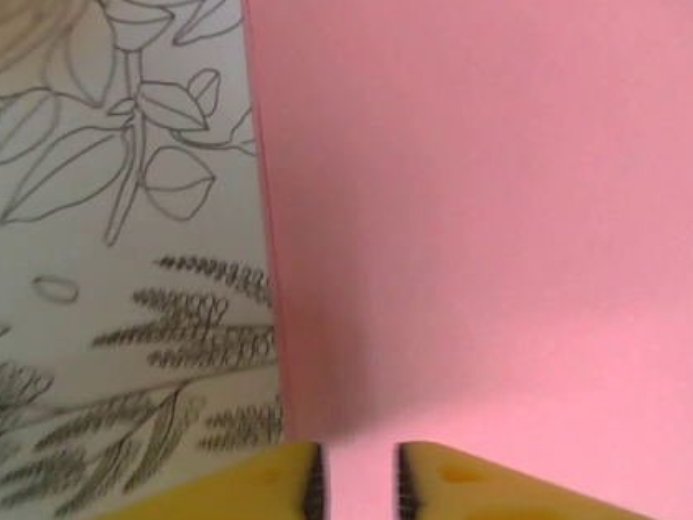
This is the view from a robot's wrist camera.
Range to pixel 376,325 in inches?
about 4.0 inches
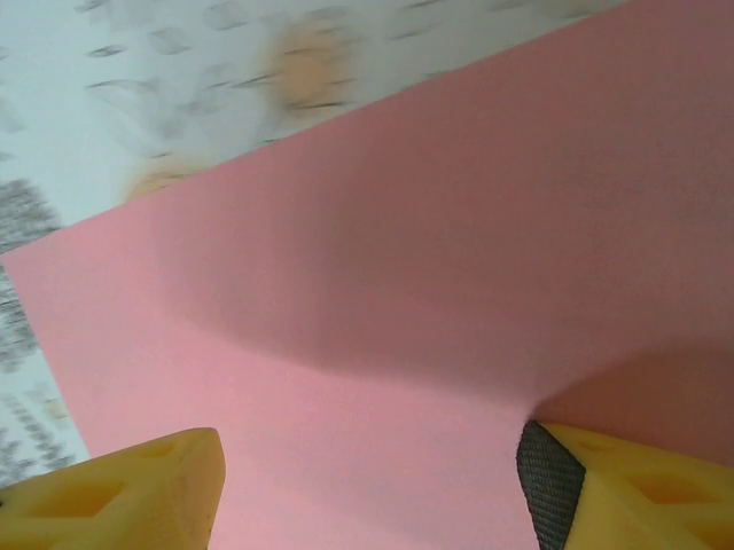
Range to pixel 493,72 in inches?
about 3.0 inches
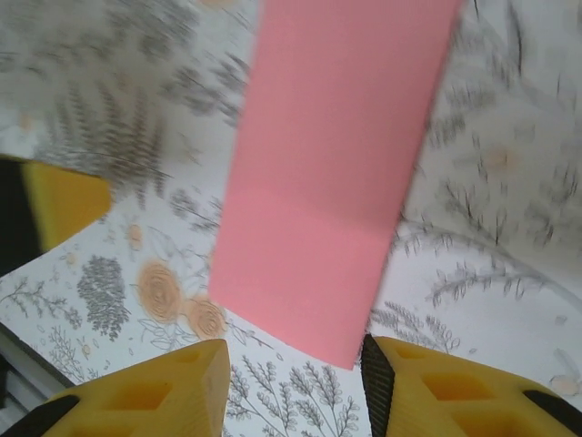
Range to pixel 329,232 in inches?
about 6.8 inches
